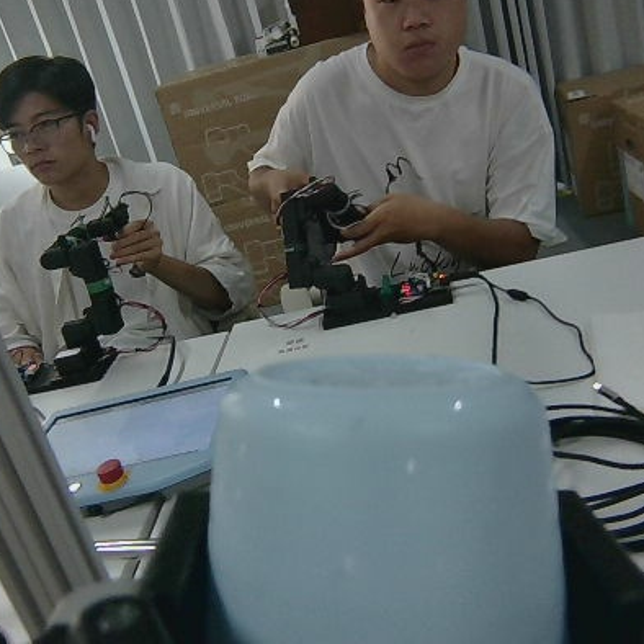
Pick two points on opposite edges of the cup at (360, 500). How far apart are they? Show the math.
True size ≈ 5.6 cm
Edge pixels: (211, 500), (554, 500)
Size in pixels = 554 - 211 = 343 px
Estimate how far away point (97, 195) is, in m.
1.493
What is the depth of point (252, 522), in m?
0.118
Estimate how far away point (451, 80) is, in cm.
134.0
